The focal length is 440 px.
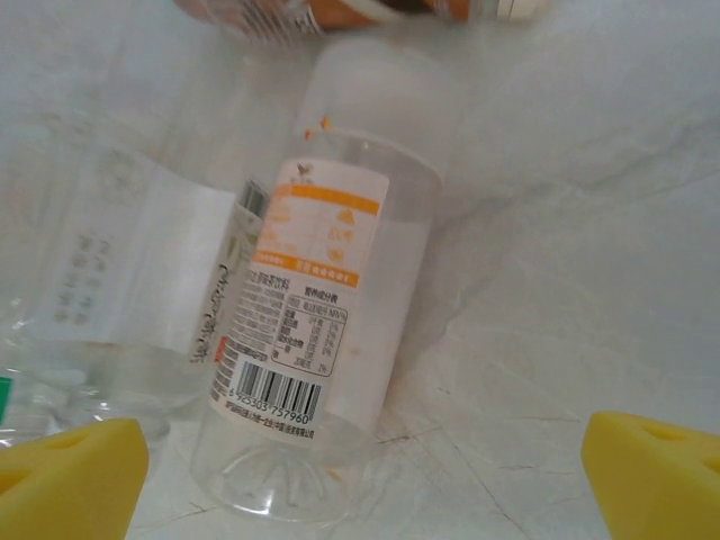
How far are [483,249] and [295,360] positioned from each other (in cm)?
8.8

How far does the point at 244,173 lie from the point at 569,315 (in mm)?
156

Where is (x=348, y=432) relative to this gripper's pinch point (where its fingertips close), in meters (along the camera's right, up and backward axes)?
(-0.003, -0.013, -0.039)

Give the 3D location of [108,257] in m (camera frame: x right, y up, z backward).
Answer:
(-0.096, 0.006, -0.172)

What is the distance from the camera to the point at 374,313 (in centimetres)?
13.6

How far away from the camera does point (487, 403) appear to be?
16.3 centimetres

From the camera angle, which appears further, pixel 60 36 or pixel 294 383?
pixel 60 36

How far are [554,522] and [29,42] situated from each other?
387 mm

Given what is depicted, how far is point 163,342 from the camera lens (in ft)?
0.684

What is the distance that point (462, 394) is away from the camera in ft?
0.545

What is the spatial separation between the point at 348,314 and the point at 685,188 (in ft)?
0.425

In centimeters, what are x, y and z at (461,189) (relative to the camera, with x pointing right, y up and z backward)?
(4.4, 3.3, -18.0)

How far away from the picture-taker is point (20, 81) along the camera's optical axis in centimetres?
27.9

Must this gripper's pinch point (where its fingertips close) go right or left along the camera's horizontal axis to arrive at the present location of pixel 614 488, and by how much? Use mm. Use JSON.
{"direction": "right", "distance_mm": 48}

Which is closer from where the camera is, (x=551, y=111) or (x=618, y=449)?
(x=618, y=449)

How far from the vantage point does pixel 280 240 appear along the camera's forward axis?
13.8 centimetres

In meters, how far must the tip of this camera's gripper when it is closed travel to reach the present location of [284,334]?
0.046

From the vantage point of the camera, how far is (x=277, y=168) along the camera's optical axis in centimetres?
20.9

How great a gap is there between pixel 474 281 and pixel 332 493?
0.301ft

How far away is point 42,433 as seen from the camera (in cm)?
18.4

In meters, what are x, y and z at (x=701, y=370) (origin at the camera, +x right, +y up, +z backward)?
(0.115, -0.033, -0.145)

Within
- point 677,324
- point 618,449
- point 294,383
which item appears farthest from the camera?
point 677,324

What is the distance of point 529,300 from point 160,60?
232mm

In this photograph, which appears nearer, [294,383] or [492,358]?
[294,383]

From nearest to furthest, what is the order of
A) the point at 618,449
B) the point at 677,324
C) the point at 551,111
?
the point at 618,449, the point at 677,324, the point at 551,111

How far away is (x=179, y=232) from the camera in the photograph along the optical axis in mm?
220

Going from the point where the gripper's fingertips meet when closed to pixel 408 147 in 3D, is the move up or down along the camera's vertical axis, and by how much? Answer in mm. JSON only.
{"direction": "up", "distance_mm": 72}
